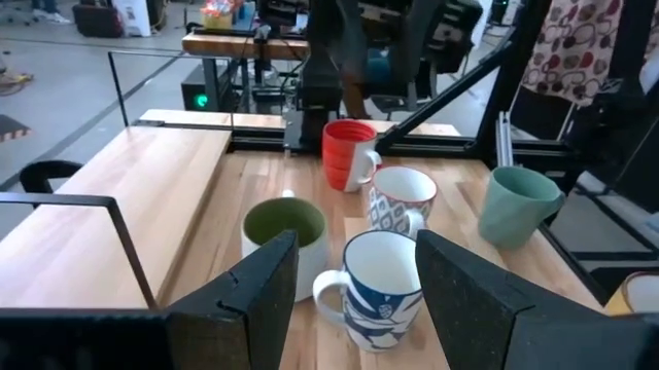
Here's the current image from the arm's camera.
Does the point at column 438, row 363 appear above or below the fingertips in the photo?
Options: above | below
below

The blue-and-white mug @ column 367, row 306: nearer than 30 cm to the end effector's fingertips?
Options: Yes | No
Yes

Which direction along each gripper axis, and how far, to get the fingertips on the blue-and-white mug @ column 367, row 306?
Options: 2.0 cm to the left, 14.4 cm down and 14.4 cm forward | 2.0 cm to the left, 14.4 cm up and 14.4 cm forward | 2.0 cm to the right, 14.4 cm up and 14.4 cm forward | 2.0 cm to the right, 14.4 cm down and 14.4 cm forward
2.0 cm to the right, 14.4 cm down and 14.4 cm forward

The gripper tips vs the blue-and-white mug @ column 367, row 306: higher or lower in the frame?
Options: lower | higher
higher

